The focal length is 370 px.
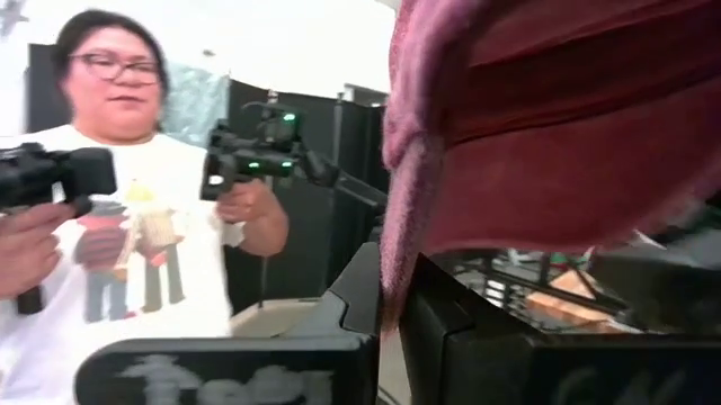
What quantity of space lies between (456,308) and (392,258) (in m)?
0.022

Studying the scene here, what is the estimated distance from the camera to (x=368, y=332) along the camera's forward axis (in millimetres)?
59

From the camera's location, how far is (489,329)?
0.061 meters

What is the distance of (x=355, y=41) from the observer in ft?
10.986

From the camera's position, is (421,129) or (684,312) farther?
(684,312)

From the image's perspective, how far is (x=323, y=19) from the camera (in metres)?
3.170

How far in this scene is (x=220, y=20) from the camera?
282.5 cm

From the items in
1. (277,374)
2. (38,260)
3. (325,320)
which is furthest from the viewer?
(38,260)

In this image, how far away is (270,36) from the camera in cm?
301.5

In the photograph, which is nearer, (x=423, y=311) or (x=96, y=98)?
(x=423, y=311)

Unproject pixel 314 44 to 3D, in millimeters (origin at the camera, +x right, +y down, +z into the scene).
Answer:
(-379, -1366, 3190)

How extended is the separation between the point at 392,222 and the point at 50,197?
1.529 ft

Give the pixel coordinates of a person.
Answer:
(124, 248)

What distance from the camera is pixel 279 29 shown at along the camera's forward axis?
9.953ft

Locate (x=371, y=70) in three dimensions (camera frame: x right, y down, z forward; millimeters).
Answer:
(123, -1247, 3498)

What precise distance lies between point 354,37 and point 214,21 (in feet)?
3.933

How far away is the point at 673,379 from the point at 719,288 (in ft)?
0.634

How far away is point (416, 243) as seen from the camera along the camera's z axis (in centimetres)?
8.3
